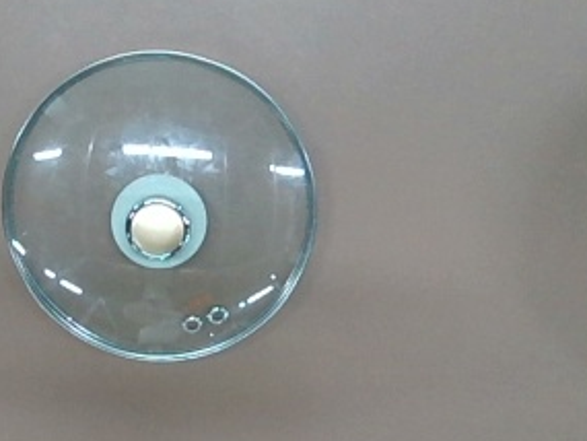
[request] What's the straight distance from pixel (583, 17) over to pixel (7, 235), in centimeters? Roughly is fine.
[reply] About 46 cm.
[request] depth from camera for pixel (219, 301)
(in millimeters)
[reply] About 632 mm.
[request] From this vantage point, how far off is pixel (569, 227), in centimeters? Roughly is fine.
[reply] About 65 cm.
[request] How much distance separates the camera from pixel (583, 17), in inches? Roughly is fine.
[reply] About 25 in.
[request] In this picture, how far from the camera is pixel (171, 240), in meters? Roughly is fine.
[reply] About 0.60 m.
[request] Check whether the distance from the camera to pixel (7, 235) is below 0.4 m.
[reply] No.
